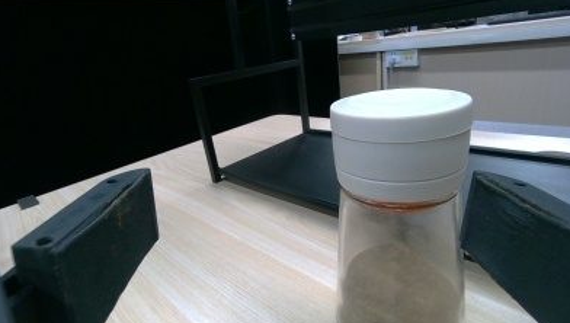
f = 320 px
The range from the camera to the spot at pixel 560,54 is 1.23 meters.
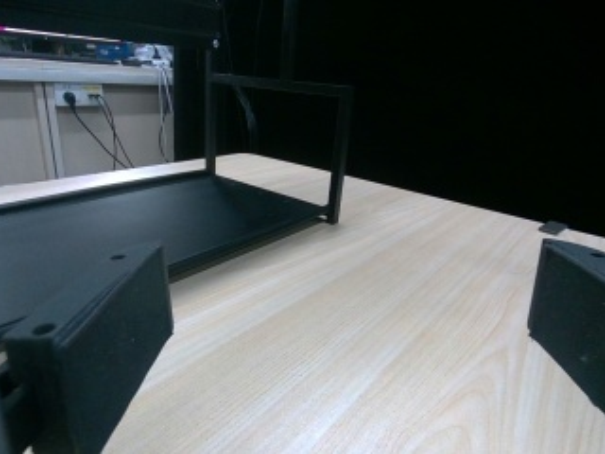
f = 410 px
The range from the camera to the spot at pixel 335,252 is 0.33 meters.
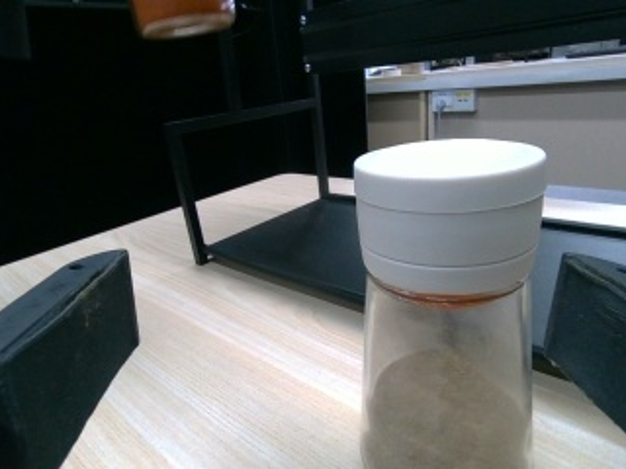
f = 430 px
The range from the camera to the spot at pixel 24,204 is 1.12 meters.
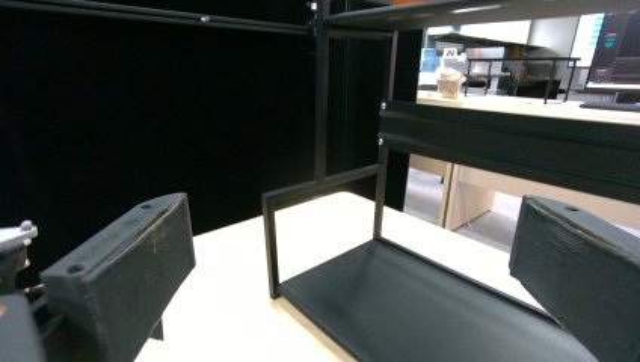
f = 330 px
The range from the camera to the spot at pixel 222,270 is 0.43 meters.
